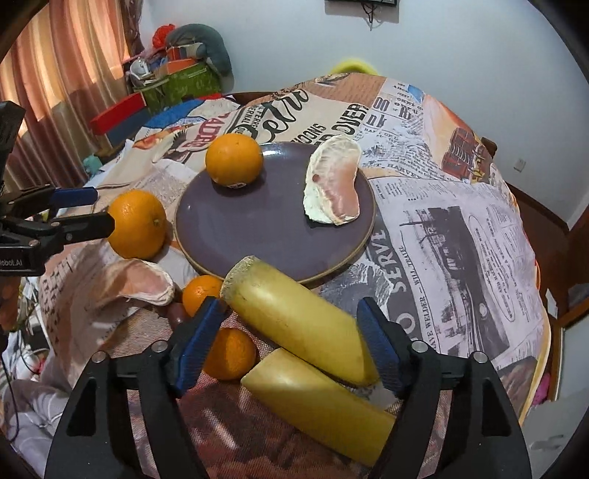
Prompt: Is the pomelo wedge's width under 30 millimeters? Reply YES or NO.
Response: NO

Prompt: How much is the distance from the peeled pomelo segment near (138,282) to the dark purple plate near (265,243)?
Response: 111 millimeters

Prompt: Quick one: the pomelo wedge or the peeled pomelo segment, which is farther out from the camera?
Response: the pomelo wedge

Prompt: For the log: distance between the stuffed bag near (177,81) and the pomelo wedge near (333,192)?
Response: 1503 millimeters

Prompt: depth check: the dark purple plate vs the stuffed bag, which is farther
Response: the stuffed bag

